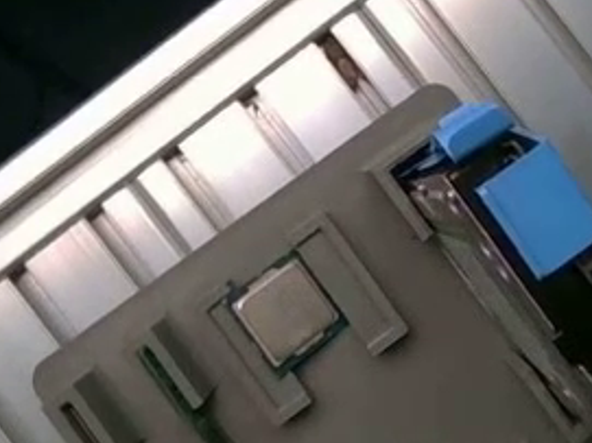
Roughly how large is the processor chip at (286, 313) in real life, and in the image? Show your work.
Real size ≈ 3.4 cm
Edge pixels: (259, 277), (310, 345)
Apparent size = √((310 - 259)² + (345 - 277)²) = 85 px
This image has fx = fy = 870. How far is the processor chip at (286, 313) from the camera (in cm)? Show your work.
Depth = focal length · real size / apparent size = 870 · 3.4 / 85 = 34.8 cm
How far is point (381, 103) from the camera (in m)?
0.36
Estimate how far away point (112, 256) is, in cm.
35.7
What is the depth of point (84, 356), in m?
0.35
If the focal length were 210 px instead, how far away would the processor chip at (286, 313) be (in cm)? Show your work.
Depth = focal length · real size / apparent size = 210 · 3.4 / 85 = 8.4 cm
